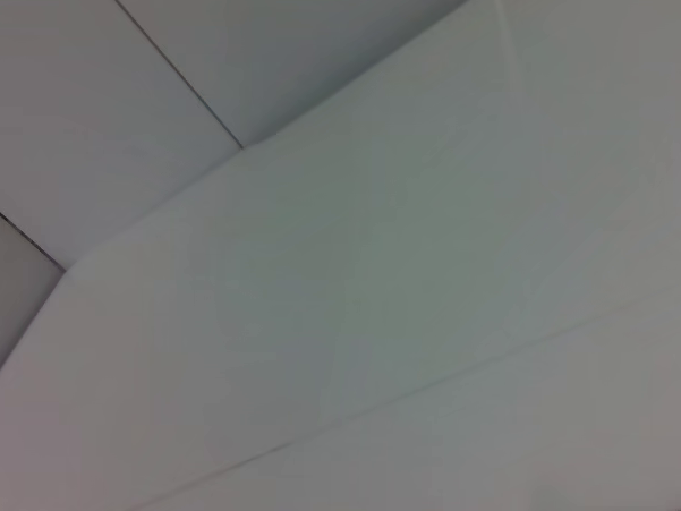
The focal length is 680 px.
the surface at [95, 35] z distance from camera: 893 mm
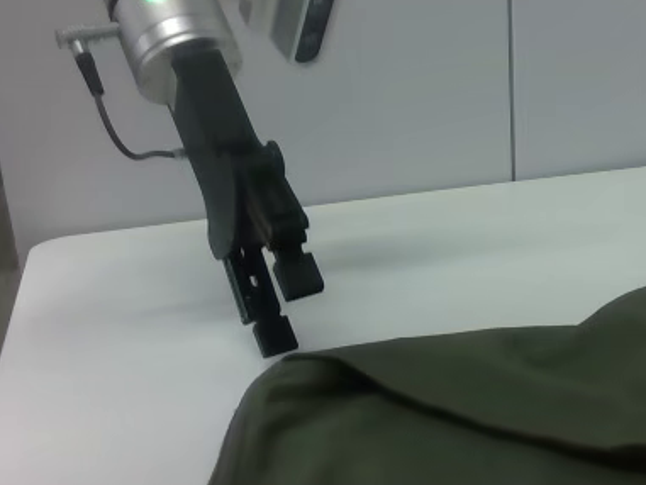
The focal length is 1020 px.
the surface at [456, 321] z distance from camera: 585 mm
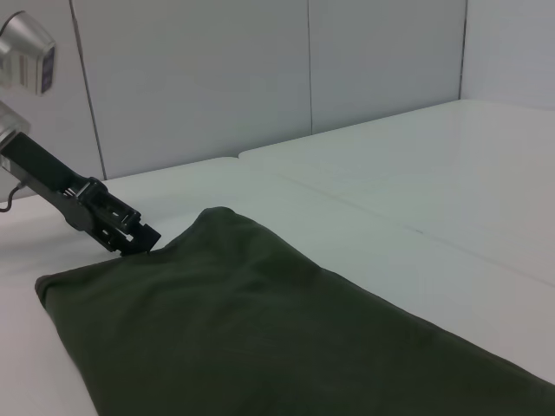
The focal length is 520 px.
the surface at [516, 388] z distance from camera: 324 mm
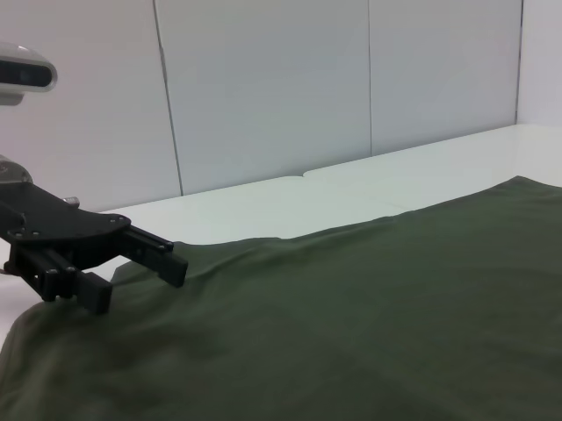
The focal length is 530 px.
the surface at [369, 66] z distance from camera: 981 mm
